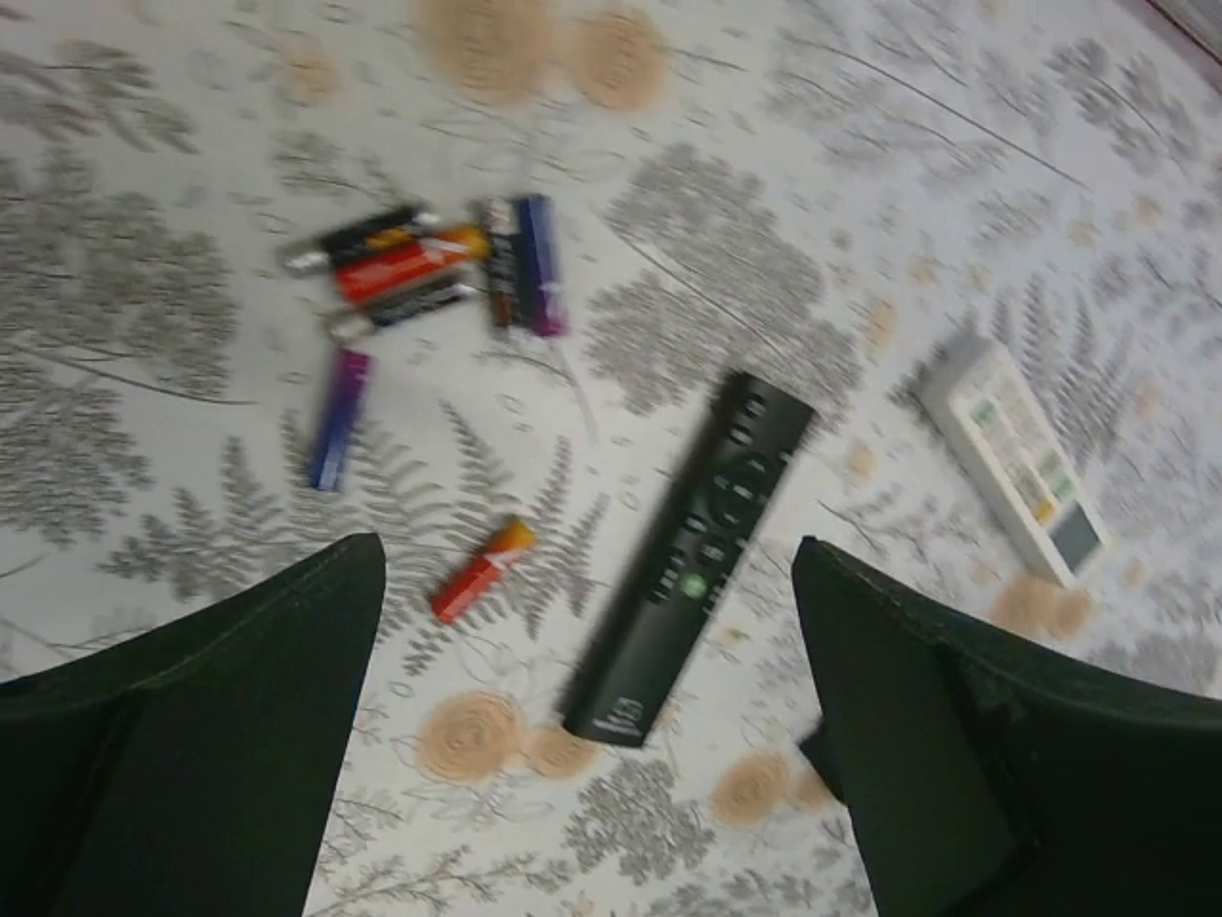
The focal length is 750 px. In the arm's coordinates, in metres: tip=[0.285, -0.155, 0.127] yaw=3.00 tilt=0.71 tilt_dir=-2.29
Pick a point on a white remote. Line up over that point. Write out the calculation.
White remote: pixel (978, 400)
Spot straight below the gripper: (452, 432)
Error right in the picture: about 0.208 m
Error up in the picture: about -0.002 m
Picture right, in the arm's axes = (cos(yaw), sin(yaw)) = (cos(3.00), sin(3.00)) = (-0.990, 0.141)
Picture up, in the arm's axes = (-sin(yaw), cos(yaw)) = (-0.141, -0.990)
Move = error right * picture right + error up * picture up = 0.208 * (-0.990, 0.141) + (-0.002) * (-0.141, -0.990) = (-0.206, 0.031) m
Goal = tip + move = (0.285, -0.155) + (-0.206, 0.031) = (0.079, -0.124) m
Length of the move = sqrt((-0.206)^2 + 0.031^2) = 0.208 m
Lined up before moving (within 0.02 m)? 0.208 >= 0.02, so no
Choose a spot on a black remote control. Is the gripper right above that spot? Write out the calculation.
Black remote control: pixel (715, 507)
Spot straight below the gripper: (452, 432)
Error right in the picture: about 0.092 m
Error up in the picture: about -0.033 m
Picture right, in the arm's axes = (cos(yaw), sin(yaw)) = (cos(3.00), sin(3.00)) = (-0.990, 0.141)
Picture up, in the arm's axes = (-sin(yaw), cos(yaw)) = (-0.141, -0.990)
Move = error right * picture right + error up * picture up = 0.092 * (-0.990, 0.141) + (-0.033) * (-0.141, -0.990) = (-0.086, 0.046) m
Goal = tip + move = (0.285, -0.155) + (-0.086, 0.046) = (0.199, -0.109) m
Length of the move = sqrt((-0.086)^2 + 0.046^2) = 0.098 m
Lined up (within 0.02 m)? 0.098 >= 0.02, so no
